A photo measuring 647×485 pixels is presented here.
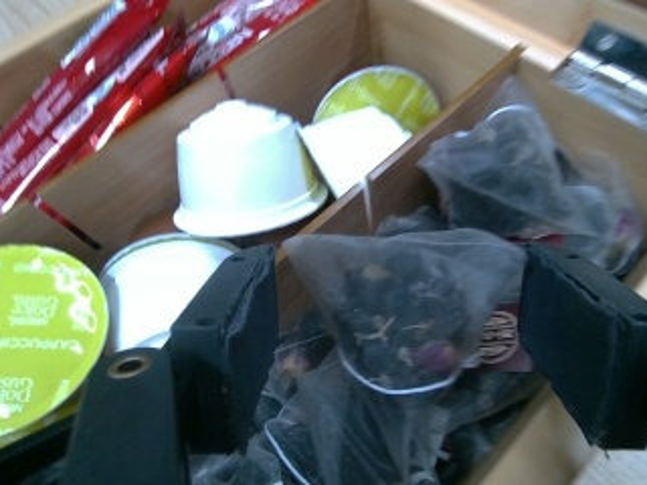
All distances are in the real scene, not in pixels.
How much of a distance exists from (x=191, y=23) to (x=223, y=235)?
120 millimetres

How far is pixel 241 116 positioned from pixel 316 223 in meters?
0.053

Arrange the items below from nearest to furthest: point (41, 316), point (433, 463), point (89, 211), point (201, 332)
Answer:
point (201, 332), point (433, 463), point (41, 316), point (89, 211)

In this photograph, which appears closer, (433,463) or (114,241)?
(433,463)

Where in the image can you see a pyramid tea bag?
[393,312]

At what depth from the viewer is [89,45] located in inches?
6.77

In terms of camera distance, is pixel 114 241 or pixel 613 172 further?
pixel 114 241

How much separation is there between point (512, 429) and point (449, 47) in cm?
12.9

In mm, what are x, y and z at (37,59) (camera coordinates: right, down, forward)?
(-108, -69, 176)

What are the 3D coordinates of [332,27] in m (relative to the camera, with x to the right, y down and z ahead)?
(0.004, -0.082, 0.168)

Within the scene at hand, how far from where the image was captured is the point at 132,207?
0.518 ft

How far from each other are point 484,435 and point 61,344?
11.2 centimetres

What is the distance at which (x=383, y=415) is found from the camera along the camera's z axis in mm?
106

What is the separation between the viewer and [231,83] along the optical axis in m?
0.154

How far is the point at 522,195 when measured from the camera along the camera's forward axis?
11.4 cm

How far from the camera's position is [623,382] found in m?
0.062

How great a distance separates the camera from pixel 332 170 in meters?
0.135

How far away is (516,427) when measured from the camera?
0.279ft
